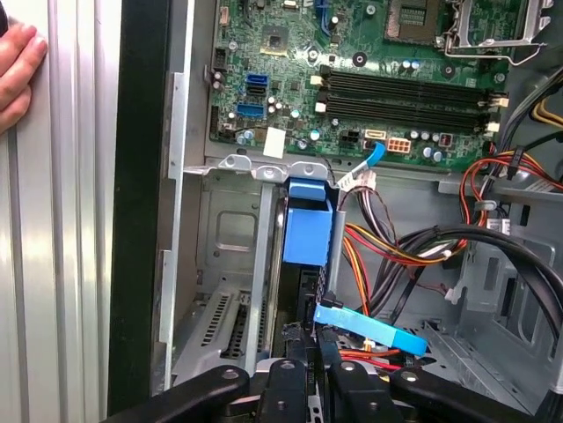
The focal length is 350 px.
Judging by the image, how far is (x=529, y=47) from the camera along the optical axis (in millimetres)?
270

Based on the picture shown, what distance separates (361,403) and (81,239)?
321mm

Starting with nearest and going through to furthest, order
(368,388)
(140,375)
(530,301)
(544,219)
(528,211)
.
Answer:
(368,388), (140,375), (544,219), (528,211), (530,301)

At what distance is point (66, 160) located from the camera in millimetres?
319

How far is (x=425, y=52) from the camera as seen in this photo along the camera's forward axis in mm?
291

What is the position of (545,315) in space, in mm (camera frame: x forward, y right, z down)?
(205, 157, 59)

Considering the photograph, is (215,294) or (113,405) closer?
(113,405)

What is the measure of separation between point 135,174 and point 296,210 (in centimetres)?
7.2

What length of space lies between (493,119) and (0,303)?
1.577 feet

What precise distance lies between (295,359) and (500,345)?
0.732 feet

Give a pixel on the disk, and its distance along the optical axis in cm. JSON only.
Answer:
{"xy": [309, 232], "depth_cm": 16.7}

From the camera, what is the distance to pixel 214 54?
28.6 cm

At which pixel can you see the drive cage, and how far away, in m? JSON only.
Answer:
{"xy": [230, 264], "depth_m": 0.330}

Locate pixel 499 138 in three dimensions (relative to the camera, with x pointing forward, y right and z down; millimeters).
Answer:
(303, 191, -68)

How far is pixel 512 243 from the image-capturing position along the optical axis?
231 millimetres

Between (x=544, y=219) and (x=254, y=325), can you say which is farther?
(x=544, y=219)

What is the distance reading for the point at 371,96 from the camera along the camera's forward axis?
0.29 meters

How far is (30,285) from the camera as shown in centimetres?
33.4

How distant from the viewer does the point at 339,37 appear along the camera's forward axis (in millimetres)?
289
